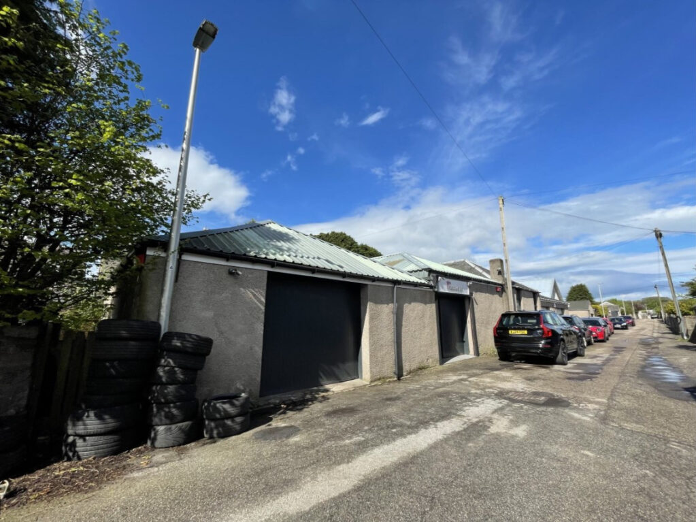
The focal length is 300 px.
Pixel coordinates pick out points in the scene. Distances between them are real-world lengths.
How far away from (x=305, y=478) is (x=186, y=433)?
6.80ft

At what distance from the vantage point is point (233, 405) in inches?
178

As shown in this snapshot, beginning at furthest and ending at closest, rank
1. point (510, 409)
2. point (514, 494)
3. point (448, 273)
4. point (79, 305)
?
point (448, 273)
point (510, 409)
point (79, 305)
point (514, 494)

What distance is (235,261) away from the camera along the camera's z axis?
243 inches

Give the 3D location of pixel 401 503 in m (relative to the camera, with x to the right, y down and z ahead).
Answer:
(0.48, 2.16, 2.71)

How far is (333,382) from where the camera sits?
26.1 feet

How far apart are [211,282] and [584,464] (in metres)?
6.08

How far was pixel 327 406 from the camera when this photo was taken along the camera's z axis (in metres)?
5.94

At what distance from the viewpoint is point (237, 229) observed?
807cm

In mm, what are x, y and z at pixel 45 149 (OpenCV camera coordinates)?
(-3586, -1317, 3606)

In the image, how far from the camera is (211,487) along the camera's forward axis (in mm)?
3010

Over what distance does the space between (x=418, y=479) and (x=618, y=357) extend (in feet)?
47.7

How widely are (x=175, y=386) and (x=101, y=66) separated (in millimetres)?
4859

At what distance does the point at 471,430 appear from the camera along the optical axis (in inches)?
176

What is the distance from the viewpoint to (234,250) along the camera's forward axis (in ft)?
20.7

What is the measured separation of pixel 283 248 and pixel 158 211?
3.11 m

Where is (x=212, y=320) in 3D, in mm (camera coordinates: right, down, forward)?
(-2519, 1109, 5658)

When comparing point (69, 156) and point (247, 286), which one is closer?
point (69, 156)

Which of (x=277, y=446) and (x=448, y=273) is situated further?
(x=448, y=273)

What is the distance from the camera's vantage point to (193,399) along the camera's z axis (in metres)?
4.38

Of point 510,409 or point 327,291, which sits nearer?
point 510,409

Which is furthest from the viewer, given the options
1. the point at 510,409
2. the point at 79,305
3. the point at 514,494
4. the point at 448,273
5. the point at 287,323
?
the point at 448,273

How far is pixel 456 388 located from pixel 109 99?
338 inches
